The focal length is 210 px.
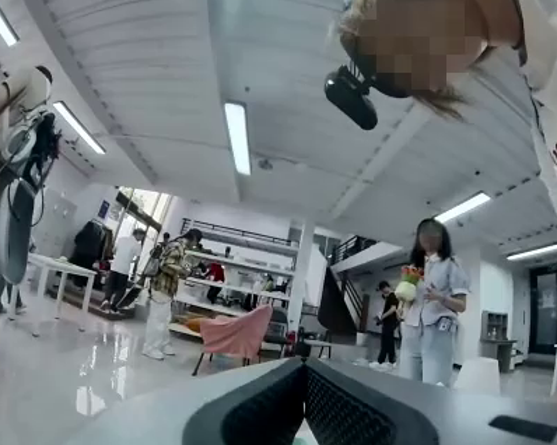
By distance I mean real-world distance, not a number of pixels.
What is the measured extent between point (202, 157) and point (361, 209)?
3.008 meters

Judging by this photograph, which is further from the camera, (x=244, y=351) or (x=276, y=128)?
(x=276, y=128)

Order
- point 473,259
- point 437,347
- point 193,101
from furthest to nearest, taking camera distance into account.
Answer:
point 473,259
point 193,101
point 437,347

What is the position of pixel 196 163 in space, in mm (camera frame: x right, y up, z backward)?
(-1438, 1065, -3663)

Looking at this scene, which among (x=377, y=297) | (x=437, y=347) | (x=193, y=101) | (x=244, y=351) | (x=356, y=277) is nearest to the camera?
(x=437, y=347)

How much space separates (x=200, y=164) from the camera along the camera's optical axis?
12.119ft

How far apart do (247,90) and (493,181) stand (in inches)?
133.69

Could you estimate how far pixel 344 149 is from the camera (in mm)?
2677

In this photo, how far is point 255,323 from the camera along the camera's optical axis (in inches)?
80.63

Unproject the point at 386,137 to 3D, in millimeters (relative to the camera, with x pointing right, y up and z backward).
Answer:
(1256, 1047, -2290)

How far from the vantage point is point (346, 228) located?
14.330ft

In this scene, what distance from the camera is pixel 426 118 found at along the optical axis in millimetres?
1673

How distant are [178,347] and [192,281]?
107.4 centimetres

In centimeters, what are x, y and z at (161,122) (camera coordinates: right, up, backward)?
(-168.1, 147.1, -282.5)

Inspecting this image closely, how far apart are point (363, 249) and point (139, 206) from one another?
664.8 centimetres

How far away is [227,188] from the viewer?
4336mm

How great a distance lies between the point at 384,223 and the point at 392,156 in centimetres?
223.4

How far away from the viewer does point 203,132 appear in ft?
9.586

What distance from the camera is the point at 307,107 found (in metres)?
2.224

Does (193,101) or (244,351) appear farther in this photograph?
(193,101)

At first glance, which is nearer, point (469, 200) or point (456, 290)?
point (456, 290)

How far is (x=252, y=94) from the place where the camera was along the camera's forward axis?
2216mm

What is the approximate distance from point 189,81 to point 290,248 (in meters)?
2.899
